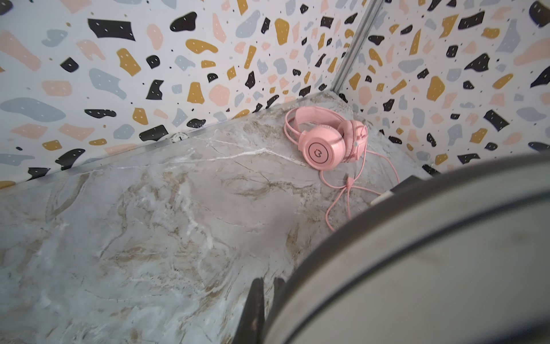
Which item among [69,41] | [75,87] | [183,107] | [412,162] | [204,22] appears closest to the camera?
[69,41]

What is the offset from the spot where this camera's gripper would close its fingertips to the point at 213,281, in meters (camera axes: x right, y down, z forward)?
(-0.093, 0.102, 0.220)

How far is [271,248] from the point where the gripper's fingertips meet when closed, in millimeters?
278

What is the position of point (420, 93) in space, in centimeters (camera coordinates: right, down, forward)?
(45.7, -25.1, 59.1)

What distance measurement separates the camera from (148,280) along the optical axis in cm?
29.7

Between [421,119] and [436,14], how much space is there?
255 mm

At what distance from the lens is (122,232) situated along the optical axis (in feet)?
1.062

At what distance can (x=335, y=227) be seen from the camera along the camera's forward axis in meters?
0.418

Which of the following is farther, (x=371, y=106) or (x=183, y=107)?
(x=371, y=106)

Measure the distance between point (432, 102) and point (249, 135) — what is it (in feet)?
1.818

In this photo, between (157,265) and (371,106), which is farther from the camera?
(371,106)

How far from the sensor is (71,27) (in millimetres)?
263

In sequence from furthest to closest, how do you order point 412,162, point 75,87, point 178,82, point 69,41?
point 412,162
point 178,82
point 75,87
point 69,41

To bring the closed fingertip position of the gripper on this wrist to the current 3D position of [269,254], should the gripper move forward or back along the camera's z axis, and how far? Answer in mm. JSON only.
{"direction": "forward", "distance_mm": 262}

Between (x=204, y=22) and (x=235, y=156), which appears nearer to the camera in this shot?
(x=204, y=22)

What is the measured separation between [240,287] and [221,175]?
215mm

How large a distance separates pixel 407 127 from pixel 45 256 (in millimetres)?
916

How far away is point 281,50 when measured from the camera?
50.4 cm

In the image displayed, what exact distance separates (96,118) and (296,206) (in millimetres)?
413

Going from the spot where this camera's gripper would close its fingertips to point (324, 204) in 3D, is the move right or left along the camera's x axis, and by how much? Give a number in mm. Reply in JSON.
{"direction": "right", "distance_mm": 123}

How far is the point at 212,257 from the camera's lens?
13.10 inches

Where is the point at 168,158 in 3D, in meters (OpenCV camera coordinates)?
(-0.225, -0.046, 0.420)

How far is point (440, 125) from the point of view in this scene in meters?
0.585

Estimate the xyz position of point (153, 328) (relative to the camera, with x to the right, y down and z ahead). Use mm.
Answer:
(-164, 192, 268)

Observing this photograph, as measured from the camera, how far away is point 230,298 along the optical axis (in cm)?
30.7

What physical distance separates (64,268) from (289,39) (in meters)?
0.614

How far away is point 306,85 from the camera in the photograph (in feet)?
2.216
